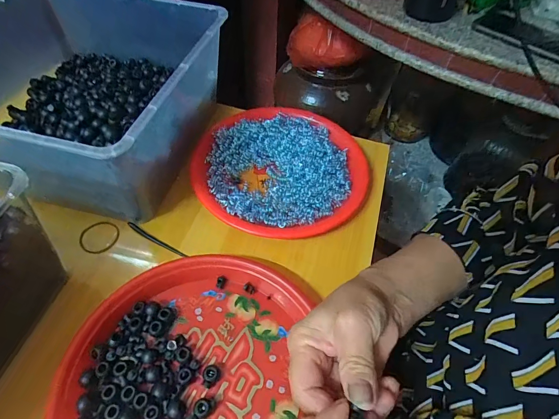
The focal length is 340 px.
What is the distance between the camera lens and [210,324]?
0.343m

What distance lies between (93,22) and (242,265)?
45.2 centimetres

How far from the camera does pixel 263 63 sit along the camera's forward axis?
1.222 m

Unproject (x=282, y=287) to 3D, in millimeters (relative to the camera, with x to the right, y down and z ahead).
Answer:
(3, 80, 347)

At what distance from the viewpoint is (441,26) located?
592 mm

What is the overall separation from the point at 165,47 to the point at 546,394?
0.584m

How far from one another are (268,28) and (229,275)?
95.4cm

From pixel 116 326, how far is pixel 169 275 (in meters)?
0.067

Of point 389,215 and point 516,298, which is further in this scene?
point 389,215

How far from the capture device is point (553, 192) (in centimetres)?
24.2

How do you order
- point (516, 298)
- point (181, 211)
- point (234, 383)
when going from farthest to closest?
point (181, 211)
point (234, 383)
point (516, 298)

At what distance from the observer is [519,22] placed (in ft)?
2.052

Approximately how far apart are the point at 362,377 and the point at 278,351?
0.130 m

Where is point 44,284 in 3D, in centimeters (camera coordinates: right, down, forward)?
(-24.8, 7.9, 35.9)

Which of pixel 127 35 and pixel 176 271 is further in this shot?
pixel 127 35

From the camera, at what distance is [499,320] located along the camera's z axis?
210mm

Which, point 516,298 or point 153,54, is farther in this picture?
point 153,54

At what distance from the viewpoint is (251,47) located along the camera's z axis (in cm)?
117.1

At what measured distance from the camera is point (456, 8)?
613mm

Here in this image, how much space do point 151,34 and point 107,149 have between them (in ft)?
1.023

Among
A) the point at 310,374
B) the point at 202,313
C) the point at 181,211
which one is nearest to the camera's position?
the point at 310,374

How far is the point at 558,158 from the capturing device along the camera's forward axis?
0.761 feet

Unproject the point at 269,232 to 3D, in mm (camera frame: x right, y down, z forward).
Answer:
(-11, 26, 389)
